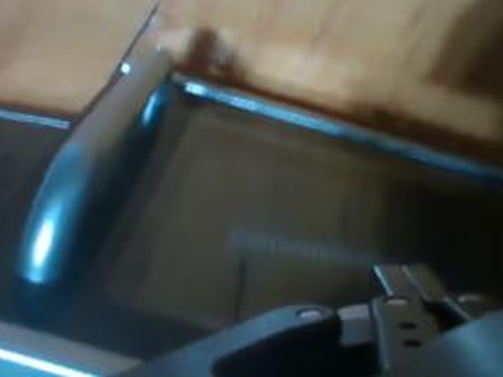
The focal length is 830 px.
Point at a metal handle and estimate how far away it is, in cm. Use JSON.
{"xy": [87, 162], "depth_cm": 26.2}
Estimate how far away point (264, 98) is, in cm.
45.9
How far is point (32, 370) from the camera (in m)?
0.206
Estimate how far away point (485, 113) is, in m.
0.451
